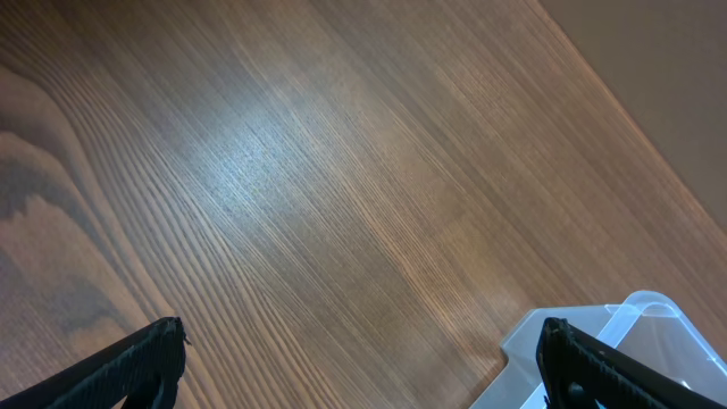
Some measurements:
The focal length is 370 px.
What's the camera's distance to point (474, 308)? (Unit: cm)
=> Point (474, 308) sits about 38.7 centimeters away.
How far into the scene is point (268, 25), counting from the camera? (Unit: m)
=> Looks like 0.405 meters.
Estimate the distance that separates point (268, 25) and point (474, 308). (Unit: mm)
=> Just about 379 millimeters.
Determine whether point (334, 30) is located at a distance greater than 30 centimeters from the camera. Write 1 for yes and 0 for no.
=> 1
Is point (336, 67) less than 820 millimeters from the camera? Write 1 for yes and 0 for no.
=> 1
